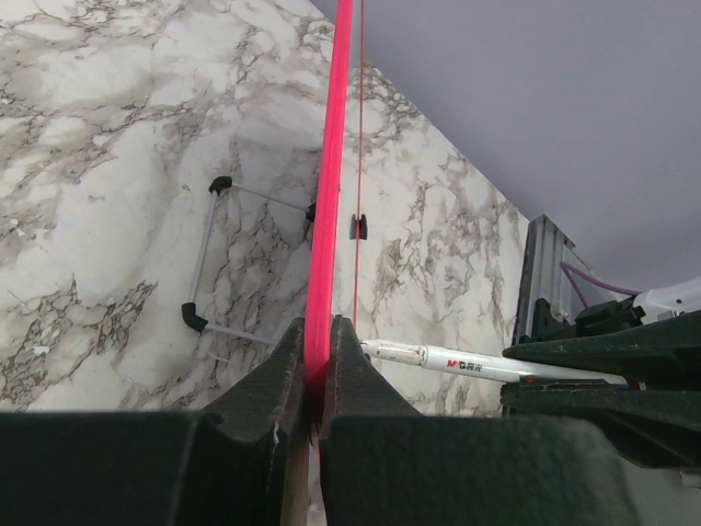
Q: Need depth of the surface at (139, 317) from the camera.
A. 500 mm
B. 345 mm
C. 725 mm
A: B.
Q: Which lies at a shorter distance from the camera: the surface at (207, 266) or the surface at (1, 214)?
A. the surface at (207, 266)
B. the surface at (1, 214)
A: B.
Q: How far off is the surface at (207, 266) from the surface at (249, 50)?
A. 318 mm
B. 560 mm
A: A.
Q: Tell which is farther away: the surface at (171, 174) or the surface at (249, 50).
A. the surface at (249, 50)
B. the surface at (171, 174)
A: A.
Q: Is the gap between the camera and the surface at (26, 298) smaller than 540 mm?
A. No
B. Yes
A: B.
